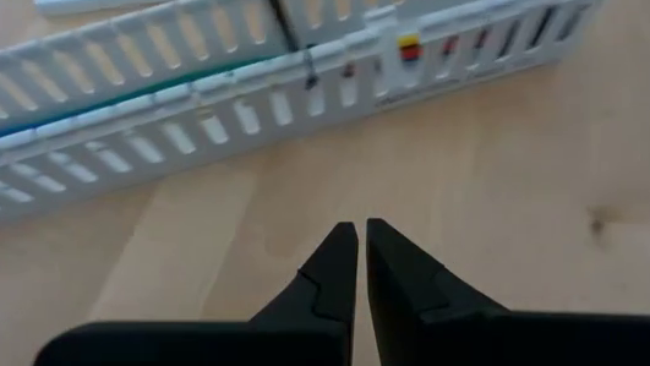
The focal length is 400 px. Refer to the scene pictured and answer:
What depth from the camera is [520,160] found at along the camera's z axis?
0.15 m

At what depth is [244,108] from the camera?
0.500ft

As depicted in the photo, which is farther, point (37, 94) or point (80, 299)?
point (37, 94)

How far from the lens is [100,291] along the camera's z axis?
0.14 metres

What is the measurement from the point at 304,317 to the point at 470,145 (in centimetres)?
12.2

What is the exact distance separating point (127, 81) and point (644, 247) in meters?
0.21

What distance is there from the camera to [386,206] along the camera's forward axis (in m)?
0.15

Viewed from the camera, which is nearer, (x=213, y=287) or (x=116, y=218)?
(x=213, y=287)

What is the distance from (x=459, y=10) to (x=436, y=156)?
54mm

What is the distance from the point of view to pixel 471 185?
0.491 feet

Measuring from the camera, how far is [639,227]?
138 mm

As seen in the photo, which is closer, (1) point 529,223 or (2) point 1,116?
(1) point 529,223

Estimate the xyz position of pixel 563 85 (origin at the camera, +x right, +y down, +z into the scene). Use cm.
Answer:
(10.1, -4.2, 16.8)

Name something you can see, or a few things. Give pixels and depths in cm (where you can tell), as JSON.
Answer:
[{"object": "thin dark strand", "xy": [279, 11]}, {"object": "slotted channel", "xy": [230, 85], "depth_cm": 14.0}]

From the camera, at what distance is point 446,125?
0.16 m

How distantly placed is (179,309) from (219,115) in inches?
2.82

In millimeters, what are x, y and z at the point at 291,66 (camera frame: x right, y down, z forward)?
(-12, -42, 141)

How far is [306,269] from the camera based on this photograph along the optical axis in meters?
0.08
